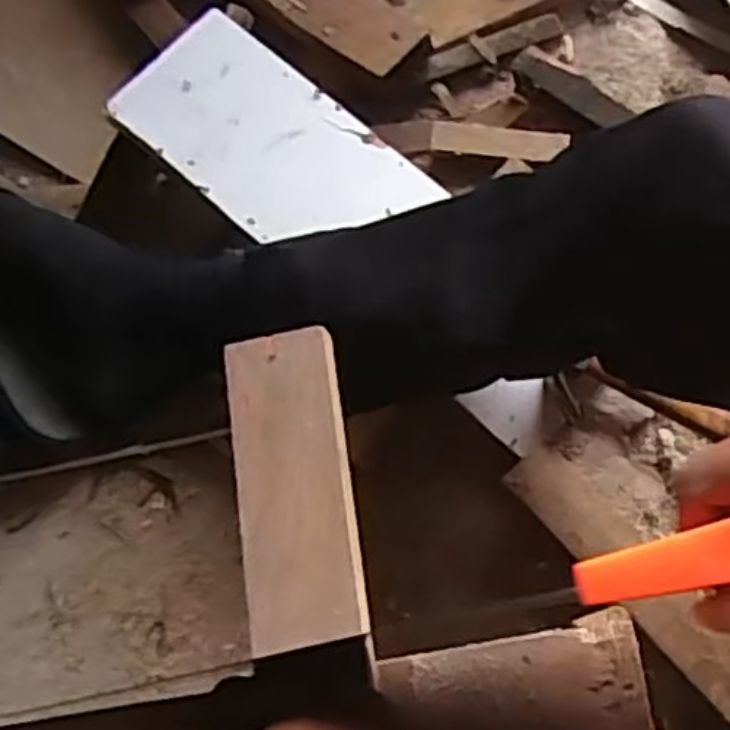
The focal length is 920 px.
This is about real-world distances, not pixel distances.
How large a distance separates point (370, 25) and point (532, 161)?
0.17m

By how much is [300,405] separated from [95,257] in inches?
11.03

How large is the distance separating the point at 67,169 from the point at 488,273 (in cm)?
45.0

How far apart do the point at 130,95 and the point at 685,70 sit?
43.7 cm

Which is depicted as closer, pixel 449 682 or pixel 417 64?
pixel 449 682

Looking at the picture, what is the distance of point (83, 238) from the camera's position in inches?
26.67

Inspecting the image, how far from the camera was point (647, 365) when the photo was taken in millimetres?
474

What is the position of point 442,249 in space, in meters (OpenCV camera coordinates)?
(0.045, -0.065, 0.523)

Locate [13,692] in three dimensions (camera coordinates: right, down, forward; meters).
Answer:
(-0.239, 0.228, 0.688)

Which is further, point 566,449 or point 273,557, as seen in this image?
point 566,449

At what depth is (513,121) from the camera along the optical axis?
723mm

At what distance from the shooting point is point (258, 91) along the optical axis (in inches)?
28.05

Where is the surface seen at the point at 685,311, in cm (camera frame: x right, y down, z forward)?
(16.1, -2.7, 44.4)

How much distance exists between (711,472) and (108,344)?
19.16 inches

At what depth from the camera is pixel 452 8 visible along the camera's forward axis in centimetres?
75.8

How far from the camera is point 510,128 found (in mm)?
710

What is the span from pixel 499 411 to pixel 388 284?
0.500ft

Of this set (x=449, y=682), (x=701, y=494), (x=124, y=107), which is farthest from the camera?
(x=124, y=107)

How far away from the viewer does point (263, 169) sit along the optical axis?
70.3cm

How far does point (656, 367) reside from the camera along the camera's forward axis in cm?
47.5

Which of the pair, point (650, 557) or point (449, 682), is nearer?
point (650, 557)

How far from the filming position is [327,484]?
441 millimetres

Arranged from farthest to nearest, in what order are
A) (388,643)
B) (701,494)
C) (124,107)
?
(124,107) > (388,643) > (701,494)
